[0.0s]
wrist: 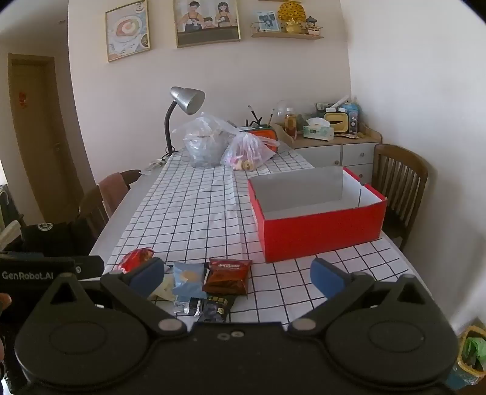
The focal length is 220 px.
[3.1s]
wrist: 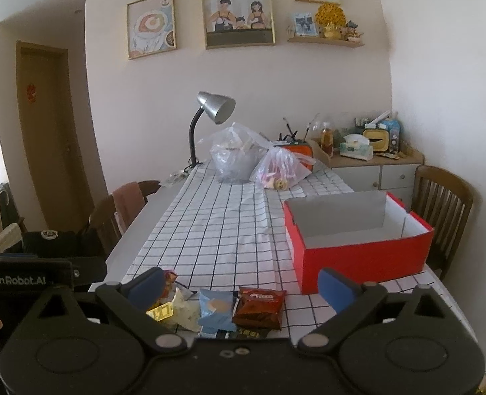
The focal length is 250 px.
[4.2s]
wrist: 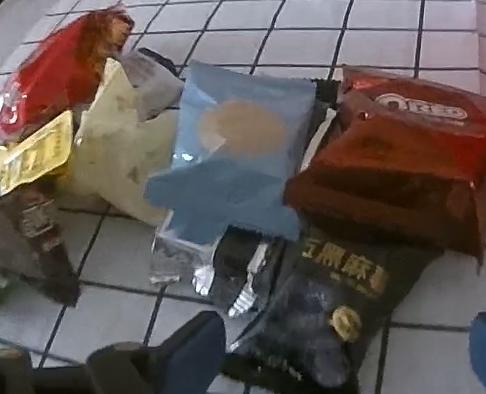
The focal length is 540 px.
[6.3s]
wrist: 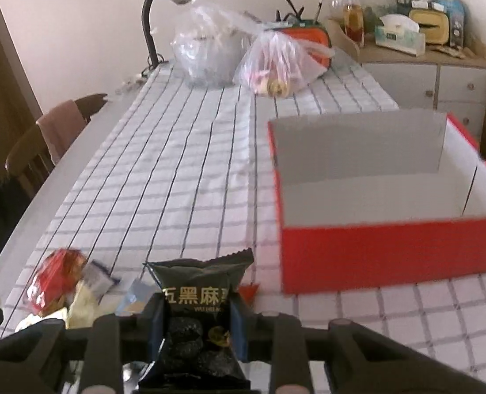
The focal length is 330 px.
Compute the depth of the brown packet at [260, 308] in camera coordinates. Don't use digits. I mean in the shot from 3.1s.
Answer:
three hundred fifty-eight millimetres
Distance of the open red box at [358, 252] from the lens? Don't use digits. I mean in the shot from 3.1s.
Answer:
three hundred seventy-seven millimetres
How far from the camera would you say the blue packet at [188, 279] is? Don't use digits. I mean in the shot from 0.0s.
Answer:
three hundred sixty-nine millimetres
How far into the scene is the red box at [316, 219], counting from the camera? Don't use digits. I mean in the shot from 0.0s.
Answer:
three hundred ninety-eight millimetres
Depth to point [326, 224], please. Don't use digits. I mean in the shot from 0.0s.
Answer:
four hundred eight millimetres
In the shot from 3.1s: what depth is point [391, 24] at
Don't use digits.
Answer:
one thousand thirty-eight millimetres
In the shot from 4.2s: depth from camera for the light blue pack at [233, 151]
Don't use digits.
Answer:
two hundred six millimetres
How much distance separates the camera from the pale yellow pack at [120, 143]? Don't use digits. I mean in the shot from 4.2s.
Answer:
two hundred thirty-two millimetres
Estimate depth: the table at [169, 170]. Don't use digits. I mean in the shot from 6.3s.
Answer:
five hundred sixty-nine millimetres
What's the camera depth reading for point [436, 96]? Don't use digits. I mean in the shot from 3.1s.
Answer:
eight hundred eighty-one millimetres
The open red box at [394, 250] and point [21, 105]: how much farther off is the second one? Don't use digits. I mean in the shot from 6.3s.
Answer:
two thousand forty-six millimetres
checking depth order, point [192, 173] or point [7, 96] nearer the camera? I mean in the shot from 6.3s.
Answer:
point [192, 173]
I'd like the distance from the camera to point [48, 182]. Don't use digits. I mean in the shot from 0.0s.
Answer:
one thousand eight hundred eighteen millimetres
